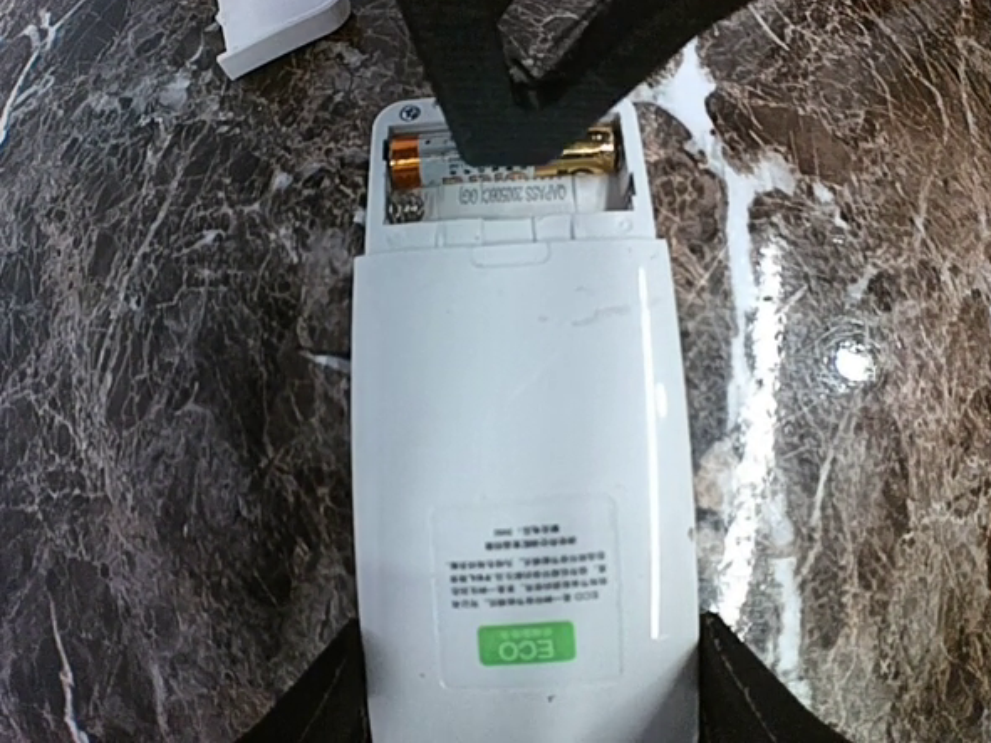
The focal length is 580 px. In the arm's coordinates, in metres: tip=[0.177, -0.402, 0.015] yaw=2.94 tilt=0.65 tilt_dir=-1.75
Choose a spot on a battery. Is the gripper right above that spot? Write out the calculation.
Battery: pixel (423, 160)
Going straight down, the gripper lands at: (536, 647)
Error right in the image ≈ -0.019 m
Error up in the image ≈ 0.088 m
Image right, in the arm's axes = (cos(yaw), sin(yaw)) = (cos(2.94), sin(2.94)) = (-0.980, 0.200)
Image up, in the arm's axes = (-sin(yaw), cos(yaw)) = (-0.200, -0.980)
Move = error right × image right + error up × image up = -0.019 × (-0.980, 0.200) + 0.088 × (-0.200, -0.980) = (0.001, -0.090) m
Goal = tip + move = (0.177, -0.402) + (0.001, -0.090) = (0.178, -0.492) m
Length of the move = √(0.001² + (-0.090)²) = 0.090 m
Lined up (within 0.02 m)? 0.090 ≥ 0.02, so no
